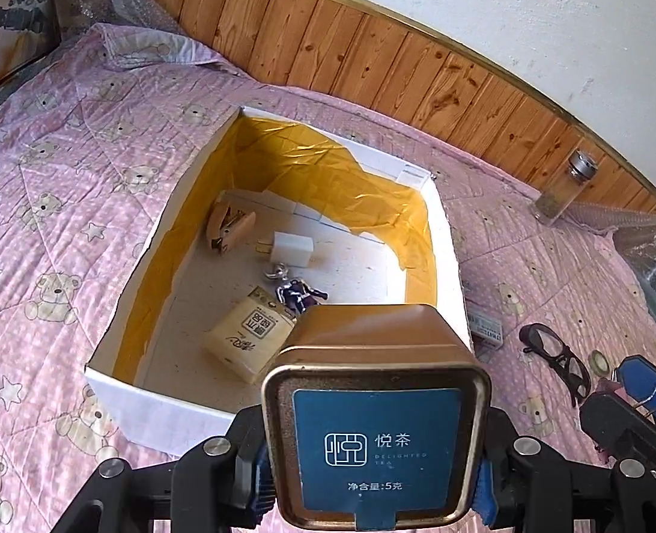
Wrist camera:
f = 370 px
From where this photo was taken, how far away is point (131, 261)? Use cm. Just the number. 33.4
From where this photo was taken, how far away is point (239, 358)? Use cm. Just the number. 28.3
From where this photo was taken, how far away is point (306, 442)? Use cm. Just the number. 7.3
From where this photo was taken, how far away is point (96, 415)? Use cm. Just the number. 23.1
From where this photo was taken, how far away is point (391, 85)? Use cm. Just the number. 68.0
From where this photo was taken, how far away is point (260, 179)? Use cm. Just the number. 42.0
